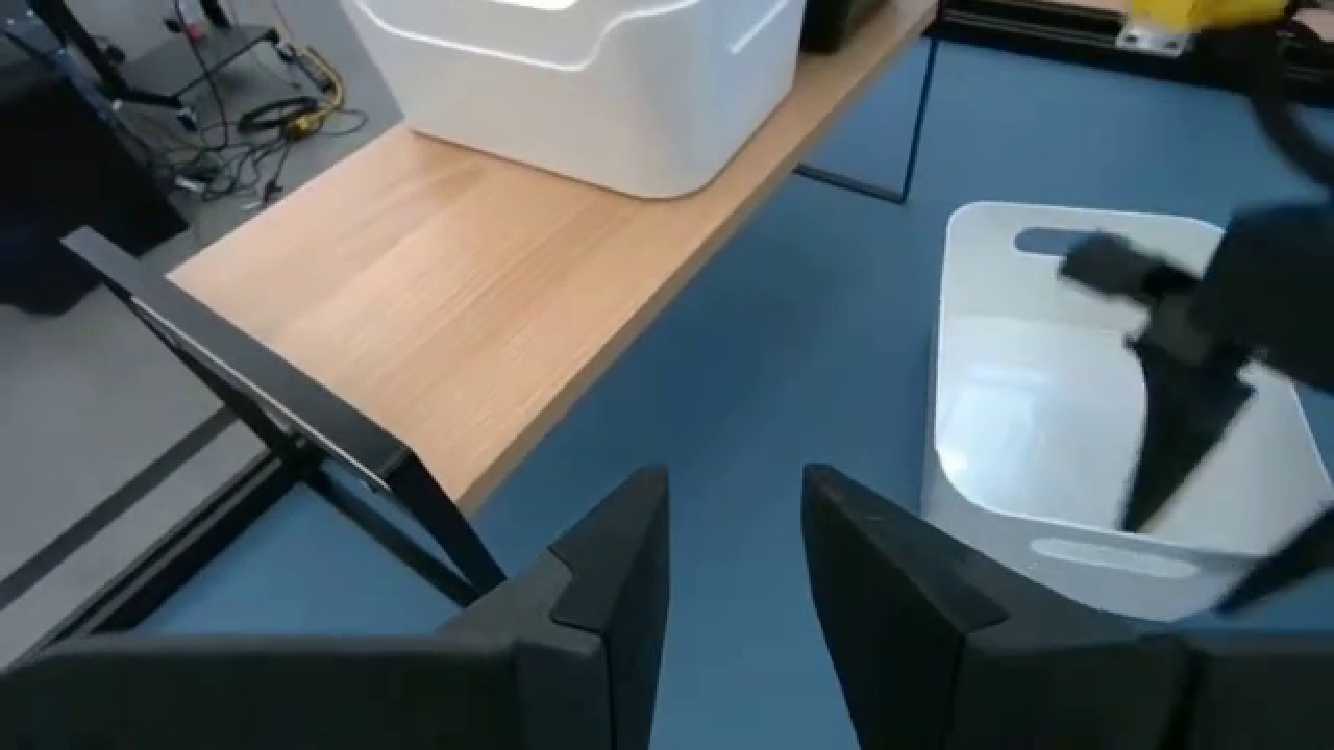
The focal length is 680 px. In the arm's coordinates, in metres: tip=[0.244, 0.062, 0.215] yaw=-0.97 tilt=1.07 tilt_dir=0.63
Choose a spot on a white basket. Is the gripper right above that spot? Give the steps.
White basket: pixel (1043, 451)
Where the gripper would land: below the image
Gap right in the image ≈ 0.174 m
Gap up in the image ≈ 0.148 m
Image right, in the arm's axes = (cos(yaw), sin(yaw)) = (cos(-0.97), sin(-0.97)) = (0.565, -0.825)
Image up, in the arm's axes = (-sin(yaw), cos(yaw)) = (0.825, 0.565)
Move = gap right × image right + gap up × image up = 0.174 × (0.565, -0.825) + 0.148 × (0.825, 0.565) = (0.220, -0.060) m
Goal = tip + move = (0.244, 0.062) + (0.220, -0.060) = (0.464, 0.002) m
Distance to move = √(0.220² + (-0.060)²) = 0.228 m
Lined up (within 0.02 m)? 0.228 ≥ 0.02, so no
